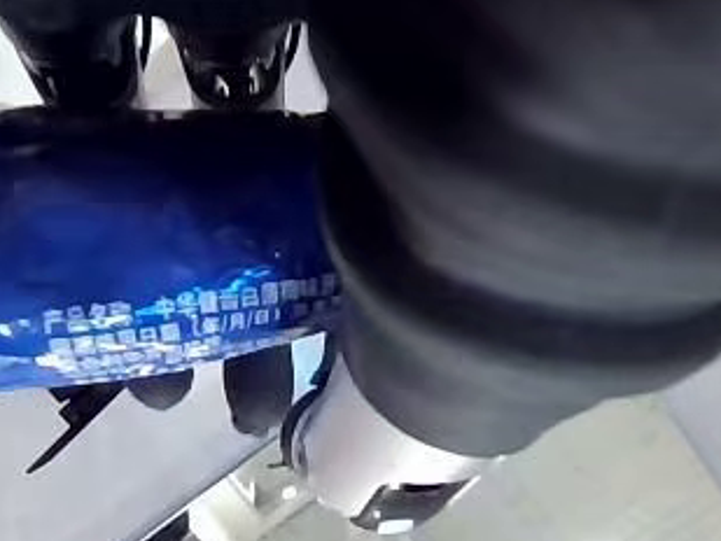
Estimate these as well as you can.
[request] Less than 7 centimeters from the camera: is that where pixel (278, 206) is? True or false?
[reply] false
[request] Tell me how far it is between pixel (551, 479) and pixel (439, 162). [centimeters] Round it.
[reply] about 59 centimeters
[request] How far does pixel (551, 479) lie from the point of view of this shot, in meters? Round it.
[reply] about 0.61 meters
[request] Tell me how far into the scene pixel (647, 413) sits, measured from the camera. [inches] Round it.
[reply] about 24 inches
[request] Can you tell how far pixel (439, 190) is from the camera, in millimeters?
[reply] about 71 millimeters
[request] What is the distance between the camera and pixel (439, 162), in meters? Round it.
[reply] about 0.07 meters
